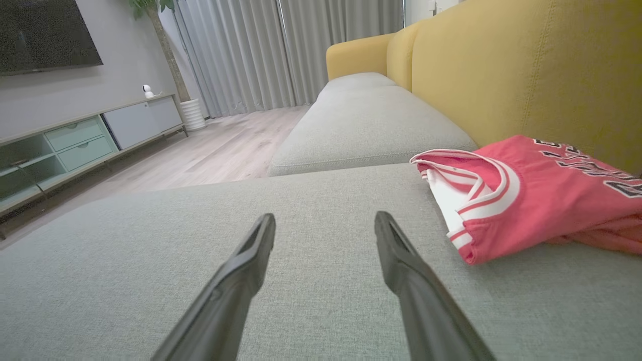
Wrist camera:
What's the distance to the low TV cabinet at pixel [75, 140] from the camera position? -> 1757 millimetres or so.
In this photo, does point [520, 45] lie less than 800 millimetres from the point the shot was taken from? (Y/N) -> Y
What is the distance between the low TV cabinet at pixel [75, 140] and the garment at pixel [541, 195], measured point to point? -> 2572 millimetres or so.
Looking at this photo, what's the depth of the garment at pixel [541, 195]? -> Estimated at 209 millimetres.
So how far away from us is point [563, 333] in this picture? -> Estimated at 162 millimetres.
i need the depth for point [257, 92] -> Close to 3676 millimetres.
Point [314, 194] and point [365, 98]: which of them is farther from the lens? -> I think point [365, 98].
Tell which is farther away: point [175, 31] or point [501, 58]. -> Looks like point [175, 31].
